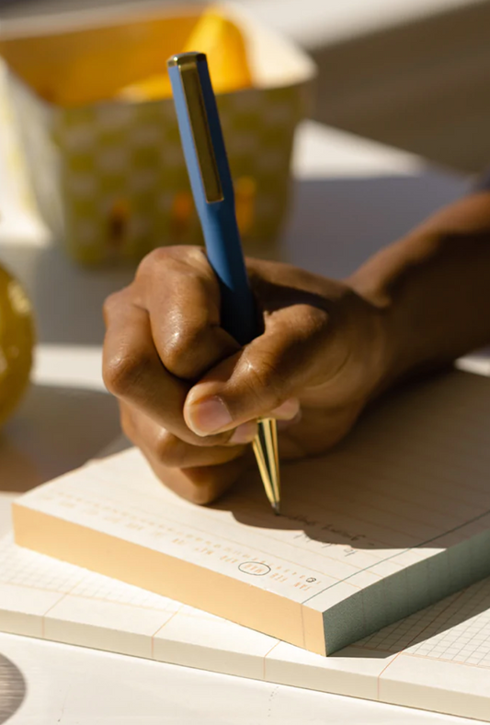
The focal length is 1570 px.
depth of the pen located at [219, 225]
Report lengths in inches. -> 17.6
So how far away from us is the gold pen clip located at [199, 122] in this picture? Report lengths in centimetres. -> 43.2
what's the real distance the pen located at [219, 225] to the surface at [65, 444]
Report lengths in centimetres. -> 14.3
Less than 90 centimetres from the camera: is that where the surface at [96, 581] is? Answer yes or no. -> Yes
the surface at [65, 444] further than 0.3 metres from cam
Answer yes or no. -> Yes
